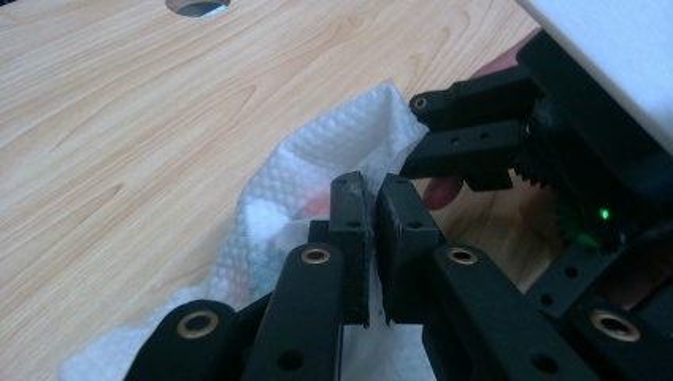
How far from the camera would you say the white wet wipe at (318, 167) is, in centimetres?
I'd estimate 13.4 cm.

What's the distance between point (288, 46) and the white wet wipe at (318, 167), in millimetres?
About 149 mm apart.

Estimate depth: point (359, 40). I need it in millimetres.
Estimated at 257 mm.

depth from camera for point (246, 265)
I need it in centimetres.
It's about 13.8 cm away.

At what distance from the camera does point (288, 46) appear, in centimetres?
Approximately 24.7 cm.

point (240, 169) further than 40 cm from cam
no

